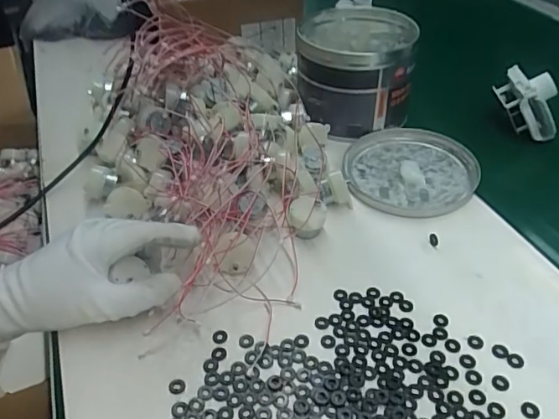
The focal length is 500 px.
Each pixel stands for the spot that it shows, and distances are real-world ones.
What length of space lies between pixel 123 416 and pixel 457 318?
0.799 ft

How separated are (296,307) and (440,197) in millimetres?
189

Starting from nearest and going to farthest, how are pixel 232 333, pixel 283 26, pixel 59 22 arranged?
pixel 232 333, pixel 283 26, pixel 59 22

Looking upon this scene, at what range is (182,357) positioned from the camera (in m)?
0.350

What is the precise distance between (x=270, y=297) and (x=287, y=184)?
0.118 meters

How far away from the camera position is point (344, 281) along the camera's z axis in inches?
15.57

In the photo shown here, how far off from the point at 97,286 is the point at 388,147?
0.326 meters

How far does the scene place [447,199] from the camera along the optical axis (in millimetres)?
469

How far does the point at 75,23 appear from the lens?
2.481 feet

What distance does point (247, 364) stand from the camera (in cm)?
34.6

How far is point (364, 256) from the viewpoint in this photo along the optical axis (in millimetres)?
420

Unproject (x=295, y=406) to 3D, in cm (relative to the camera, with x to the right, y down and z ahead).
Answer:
(1.0, 12.7, 32.1)

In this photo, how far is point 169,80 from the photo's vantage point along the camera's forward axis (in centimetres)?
54.9

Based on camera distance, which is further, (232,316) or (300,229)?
(300,229)

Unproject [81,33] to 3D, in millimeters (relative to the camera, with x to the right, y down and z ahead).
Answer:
(-303, -269, 762)

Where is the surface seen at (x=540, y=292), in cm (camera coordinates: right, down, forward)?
(20.2, 6.4, 38.7)

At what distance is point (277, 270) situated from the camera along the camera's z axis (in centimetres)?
39.8

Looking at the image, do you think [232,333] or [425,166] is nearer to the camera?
[232,333]

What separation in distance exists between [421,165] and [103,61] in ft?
1.555

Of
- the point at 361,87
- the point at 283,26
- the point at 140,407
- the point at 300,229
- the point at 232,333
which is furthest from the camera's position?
the point at 283,26

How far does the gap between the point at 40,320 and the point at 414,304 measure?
0.895 feet

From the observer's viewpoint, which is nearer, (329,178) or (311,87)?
(329,178)

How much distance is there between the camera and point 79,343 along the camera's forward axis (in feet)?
1.195
